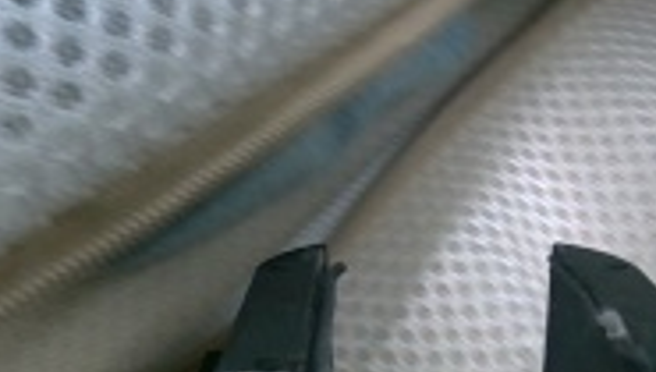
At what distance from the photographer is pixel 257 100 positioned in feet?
0.34

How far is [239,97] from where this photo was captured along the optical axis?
102mm

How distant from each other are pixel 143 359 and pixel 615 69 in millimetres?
93

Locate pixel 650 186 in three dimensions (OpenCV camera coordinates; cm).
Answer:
(5.3, 0.0, 12.4)

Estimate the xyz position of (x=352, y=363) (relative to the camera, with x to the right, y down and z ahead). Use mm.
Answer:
(3, 24, 103)

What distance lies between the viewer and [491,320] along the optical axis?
10.9 cm

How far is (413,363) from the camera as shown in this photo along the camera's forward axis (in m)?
0.10

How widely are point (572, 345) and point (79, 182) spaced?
0.200 feet

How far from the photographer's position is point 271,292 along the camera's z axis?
9.0 cm

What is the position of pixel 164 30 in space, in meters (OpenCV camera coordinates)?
(-0.019, -0.018, 0.096)

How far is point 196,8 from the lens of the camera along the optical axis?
0.320 ft

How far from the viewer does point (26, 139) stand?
0.298 ft

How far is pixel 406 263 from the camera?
11.1cm

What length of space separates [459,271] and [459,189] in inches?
0.49

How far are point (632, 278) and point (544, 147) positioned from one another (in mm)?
39

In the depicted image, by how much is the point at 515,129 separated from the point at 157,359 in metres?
0.07

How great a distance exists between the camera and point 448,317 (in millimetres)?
109

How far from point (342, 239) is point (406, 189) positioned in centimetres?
1.2
